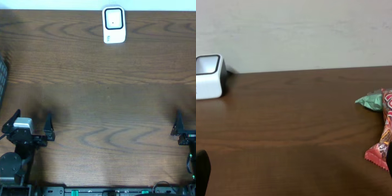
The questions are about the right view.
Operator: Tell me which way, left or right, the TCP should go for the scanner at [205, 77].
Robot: left
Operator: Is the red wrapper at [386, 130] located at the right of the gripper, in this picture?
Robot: Yes.
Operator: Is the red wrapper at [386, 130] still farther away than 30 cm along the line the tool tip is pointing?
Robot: No.
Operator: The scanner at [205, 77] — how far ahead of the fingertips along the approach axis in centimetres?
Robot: 34.1
